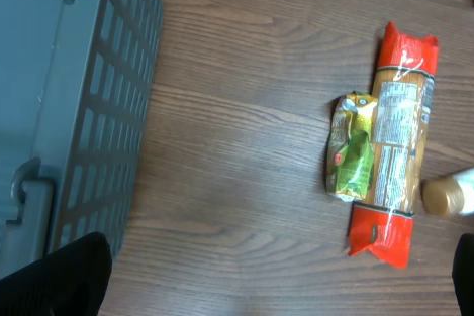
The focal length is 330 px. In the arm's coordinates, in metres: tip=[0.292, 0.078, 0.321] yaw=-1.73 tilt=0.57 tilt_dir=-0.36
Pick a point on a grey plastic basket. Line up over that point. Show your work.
Grey plastic basket: at (20, 142)
Spot straight below the gripper: (244, 187)
Offset right in the picture ≈ -0.272 m
Offset up in the picture ≈ 0.053 m
Picture right, in the arm's axes = (cos(yaw), sin(yaw)) = (cos(-1.73), sin(-1.73)) = (-0.159, -0.987)
Picture up, in the arm's axes = (-sin(yaw), cos(yaw)) = (0.987, -0.159)
Move = offset right × picture right + offset up × picture up = -0.272 × (-0.159, -0.987) + 0.053 × (0.987, -0.159) = (0.096, 0.260) m
New position = tip + move = (0.292, 0.078) + (0.096, 0.260) = (0.388, 0.338) m
Distance to move = √(0.096² + 0.260²) = 0.277 m
Already lined up (within 0.02 m)? 0.277 ≥ 0.02, so no
